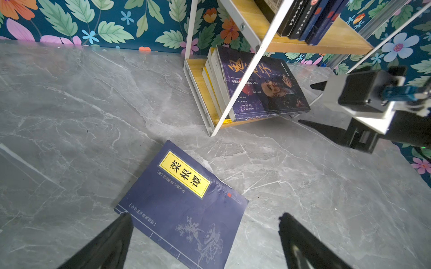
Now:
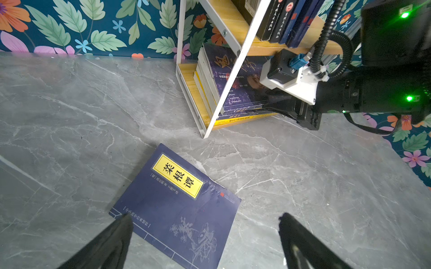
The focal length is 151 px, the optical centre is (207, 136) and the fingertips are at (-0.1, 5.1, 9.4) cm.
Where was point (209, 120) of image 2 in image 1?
[217, 119]
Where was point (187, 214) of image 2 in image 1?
[193, 214]
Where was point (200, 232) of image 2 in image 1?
[207, 232]
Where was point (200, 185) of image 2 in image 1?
[207, 184]
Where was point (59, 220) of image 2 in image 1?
[64, 214]
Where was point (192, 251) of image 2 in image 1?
[198, 251]
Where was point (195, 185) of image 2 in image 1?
[202, 184]
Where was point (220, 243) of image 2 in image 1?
[227, 244]
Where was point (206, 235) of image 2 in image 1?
[212, 236]
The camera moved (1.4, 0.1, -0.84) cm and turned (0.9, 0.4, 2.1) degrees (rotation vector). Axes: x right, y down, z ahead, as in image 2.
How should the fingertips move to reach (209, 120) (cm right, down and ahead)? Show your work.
In image 1: (217, 119)
Lens distortion: small
Without the rotation = (217, 119) rotated by (-0.9, -0.4, -2.1) degrees = (215, 121)
Parallax in x = 215 - 209 = 6 px, too small to triangulate
Estimated depth: about 33.1 cm
Right of the camera: about 0.5 cm
Down from the camera: about -3.2 cm
Offset = (right, down, depth) - fingertips = (0.5, -3.2, 33.1) - (-0.1, 5.1, 9.4) = (0.6, -8.3, 23.7) cm
Would closing now pinch that exact spot? no
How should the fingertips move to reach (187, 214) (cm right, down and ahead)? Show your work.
In image 1: (193, 214)
Lens distortion: small
Without the rotation = (193, 214) rotated by (-0.9, -0.4, -2.1) degrees = (195, 218)
Parallax in x = 195 - 187 = 8 px, too small to triangulate
Estimated depth: about 25.4 cm
Right of the camera: about -3.3 cm
Down from the camera: about 12.4 cm
Offset = (right, down, depth) - fingertips = (-3.3, 12.4, 25.4) - (-0.1, 5.1, 9.4) = (-3.2, 7.3, 16.0) cm
Would closing now pinch that exact spot? no
